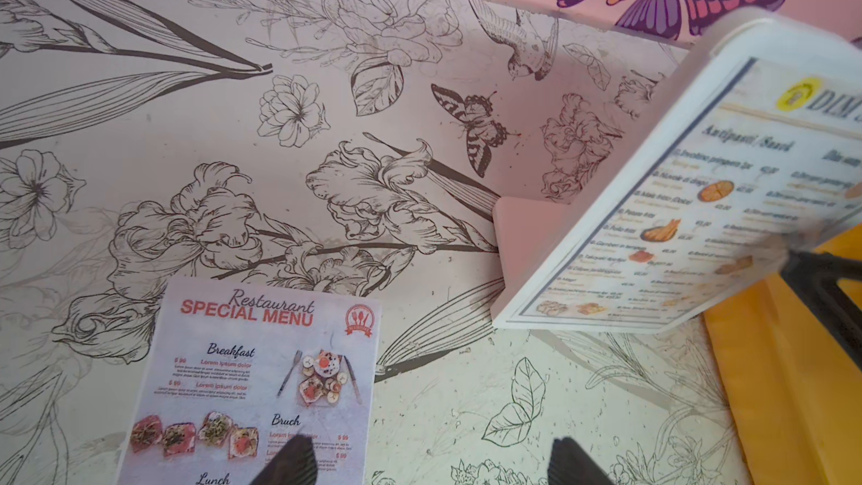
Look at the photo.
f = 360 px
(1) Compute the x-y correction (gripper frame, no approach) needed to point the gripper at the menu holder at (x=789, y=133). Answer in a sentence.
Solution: In the gripper frame, pointing the fingers straight at the menu holder at (x=789, y=133) calls for a shift of 150 mm right and 60 mm up.
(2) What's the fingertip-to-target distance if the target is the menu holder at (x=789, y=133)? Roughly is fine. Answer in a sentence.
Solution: From the end effector fingertips to the menu holder at (x=789, y=133) it is 188 mm.
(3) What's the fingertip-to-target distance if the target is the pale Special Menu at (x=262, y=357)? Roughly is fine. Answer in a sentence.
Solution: From the end effector fingertips to the pale Special Menu at (x=262, y=357) it is 183 mm.
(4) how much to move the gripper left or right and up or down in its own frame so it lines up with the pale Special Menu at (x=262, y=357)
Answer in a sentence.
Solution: To center the pale Special Menu at (x=262, y=357) on the tool axis, the gripper moves 112 mm left and 78 mm down.
